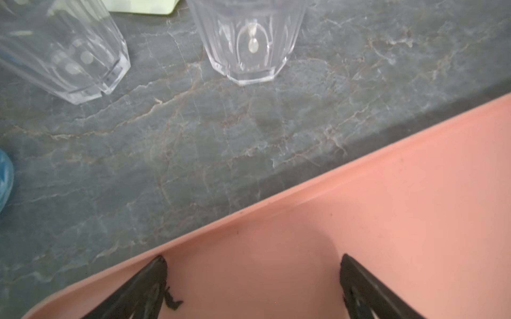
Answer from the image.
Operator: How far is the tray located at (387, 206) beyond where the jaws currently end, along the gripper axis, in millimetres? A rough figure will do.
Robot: about 22 mm
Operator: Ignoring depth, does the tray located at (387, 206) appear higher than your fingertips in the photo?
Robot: yes
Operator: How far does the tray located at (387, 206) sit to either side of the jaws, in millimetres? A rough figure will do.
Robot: right: 81 mm
